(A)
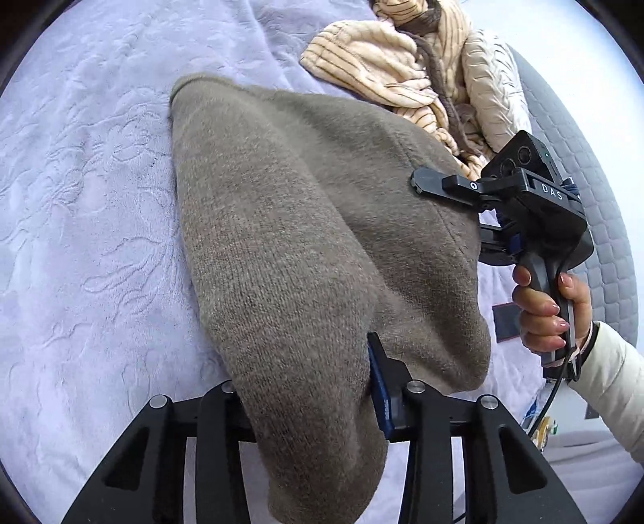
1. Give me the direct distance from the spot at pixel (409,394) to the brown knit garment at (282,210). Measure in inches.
3.3 inches
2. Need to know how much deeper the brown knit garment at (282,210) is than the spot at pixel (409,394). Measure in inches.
1.2 inches
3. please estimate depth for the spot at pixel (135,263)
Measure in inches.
4.3 inches
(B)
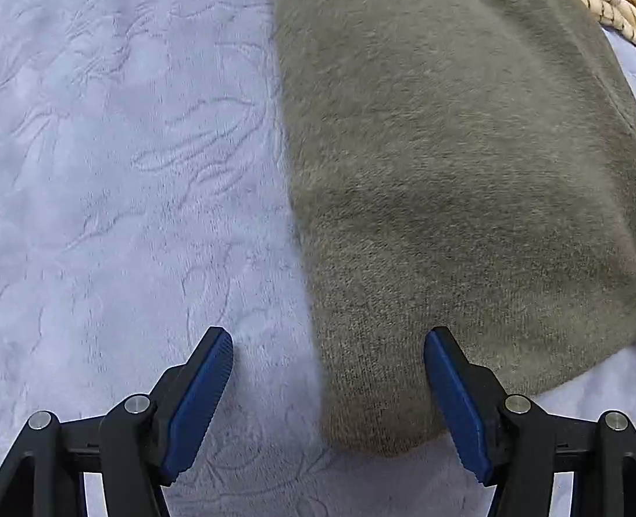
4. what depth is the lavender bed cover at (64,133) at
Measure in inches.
6.0 inches
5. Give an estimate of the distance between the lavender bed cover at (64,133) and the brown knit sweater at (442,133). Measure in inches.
7.7 inches
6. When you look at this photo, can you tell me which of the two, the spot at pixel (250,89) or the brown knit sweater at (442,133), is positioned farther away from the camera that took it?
The spot at pixel (250,89)
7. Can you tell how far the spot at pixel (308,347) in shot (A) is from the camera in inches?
3.0 inches
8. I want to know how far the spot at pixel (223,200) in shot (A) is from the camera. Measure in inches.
3.9 inches
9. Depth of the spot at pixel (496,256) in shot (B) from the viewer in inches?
5.3 inches
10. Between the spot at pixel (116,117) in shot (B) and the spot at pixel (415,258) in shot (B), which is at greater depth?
The spot at pixel (116,117) in shot (B)
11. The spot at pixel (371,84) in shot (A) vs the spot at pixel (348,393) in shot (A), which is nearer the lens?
The spot at pixel (348,393) in shot (A)
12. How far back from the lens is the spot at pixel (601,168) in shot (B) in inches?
5.7 inches
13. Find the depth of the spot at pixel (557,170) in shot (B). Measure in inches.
5.4 inches
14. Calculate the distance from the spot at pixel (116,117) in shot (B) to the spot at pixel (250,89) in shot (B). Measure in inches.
2.9 inches
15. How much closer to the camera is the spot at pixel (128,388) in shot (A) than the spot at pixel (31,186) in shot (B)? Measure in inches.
2.5 inches
